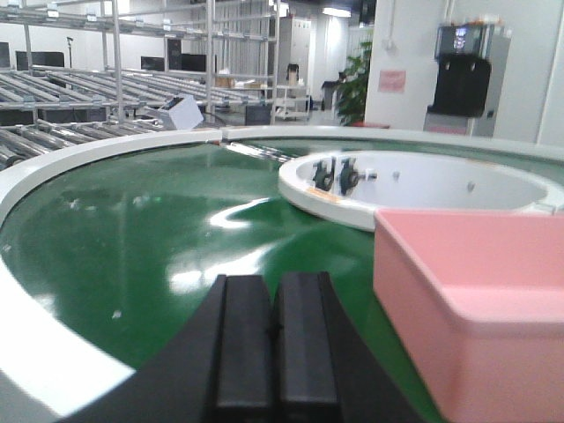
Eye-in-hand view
Is the surface at 432,254 nearer the camera than the surface at 288,389, or is it the reverse? Answer in a sentence.
=> The surface at 288,389 is nearer the lens.
What's the distance to the surface at 100,367 from the camera position? Tell me briefly.
=> Close to 31.0 centimetres.
Find the depth of the pink bin near 476,299. Tell me briefly. If it isn't there, say "absent".
=> About 51.9 centimetres.
